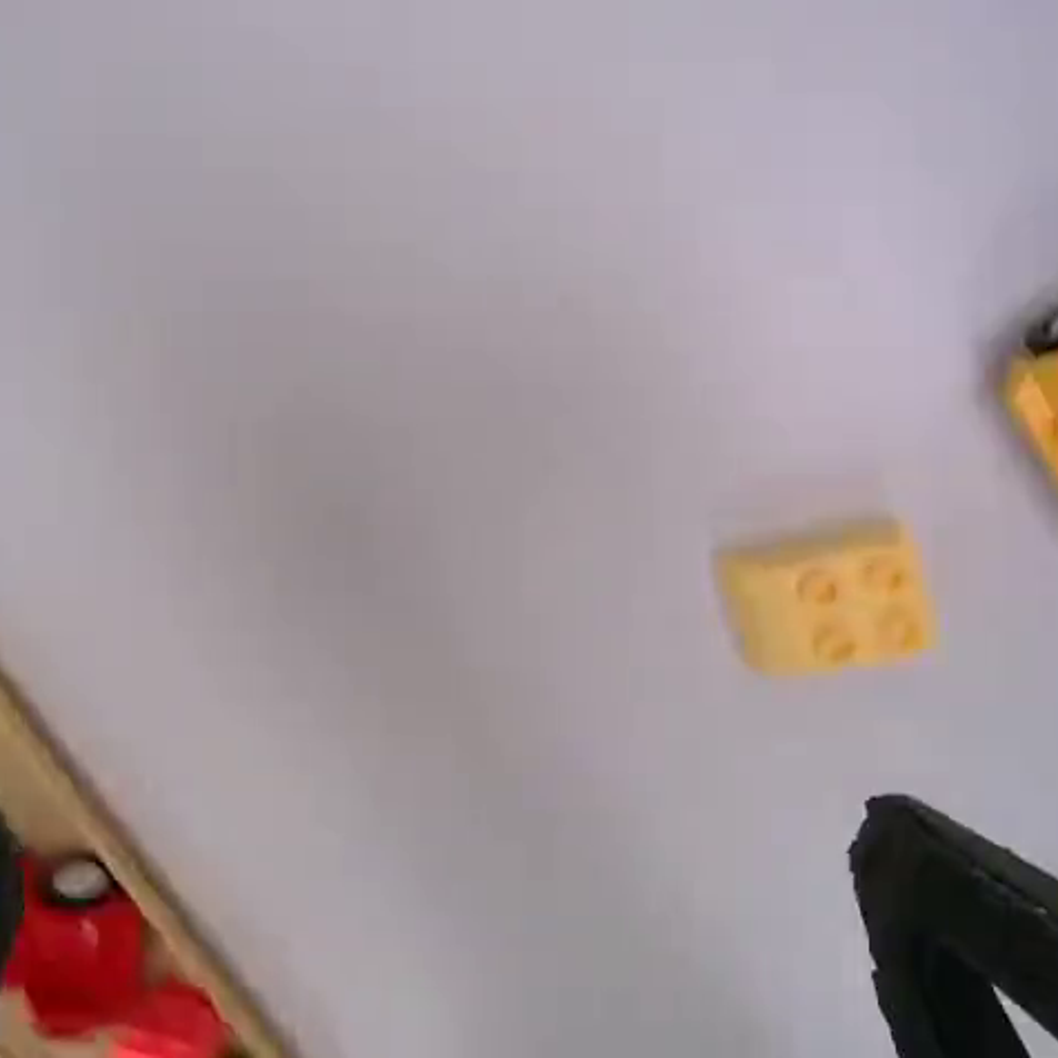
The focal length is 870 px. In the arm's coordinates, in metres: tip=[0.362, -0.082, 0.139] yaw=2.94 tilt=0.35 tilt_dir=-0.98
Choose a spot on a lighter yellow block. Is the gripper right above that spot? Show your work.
Lighter yellow block: at (827, 601)
Where the gripper would land: (580, 531)
Error right in the picture: about 0.066 m
Error up in the picture: about -0.012 m
Picture right, in the arm's axes = (cos(yaw), sin(yaw)) = (cos(2.94), sin(2.94)) = (-0.980, 0.200)
Picture up, in the arm's axes = (-sin(yaw), cos(yaw)) = (-0.200, -0.980)
Move = error right * picture right + error up * picture up = 0.066 * (-0.980, 0.200) + (-0.012) * (-0.200, -0.980) = (-0.062, 0.025) m
Target = tip + move = (0.362, -0.082) + (-0.062, 0.025) = (0.300, -0.057) m
Distance to move = sqrt((-0.062)^2 + 0.025^2) = 0.067 m
Lined up (within 0.02 m)? 0.067 >= 0.02, so no
